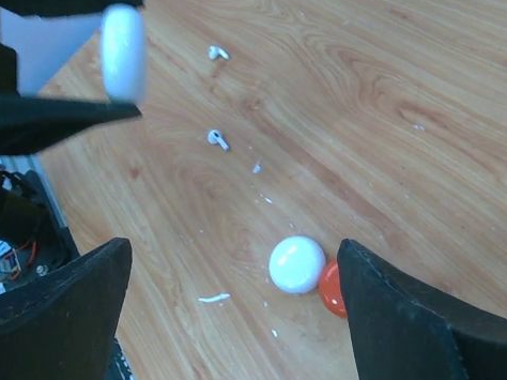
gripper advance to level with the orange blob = 8 centimeters
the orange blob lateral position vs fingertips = 7 centimeters right
